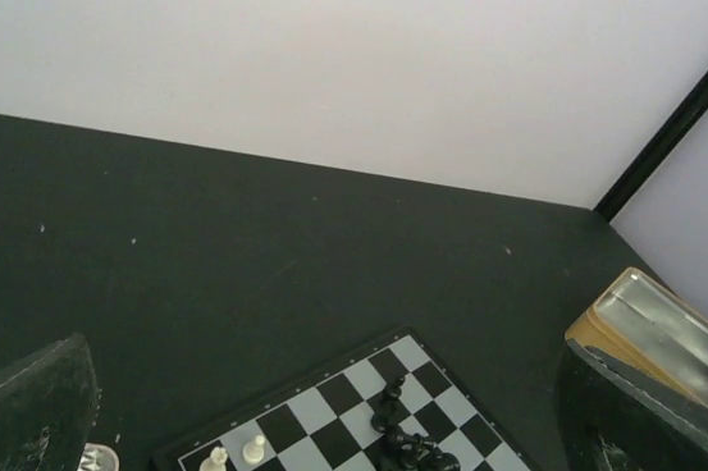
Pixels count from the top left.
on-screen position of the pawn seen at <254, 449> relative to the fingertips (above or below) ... below
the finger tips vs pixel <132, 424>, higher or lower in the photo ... higher
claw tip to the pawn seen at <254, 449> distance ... 30 cm
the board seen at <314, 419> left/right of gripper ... left
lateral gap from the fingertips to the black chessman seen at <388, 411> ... right 5 cm
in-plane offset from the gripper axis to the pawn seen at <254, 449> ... left 5 cm, then down 24 cm
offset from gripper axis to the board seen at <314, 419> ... left 1 cm, then down 27 cm
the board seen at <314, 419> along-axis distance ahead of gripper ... 22 cm
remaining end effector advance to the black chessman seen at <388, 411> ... 24 cm
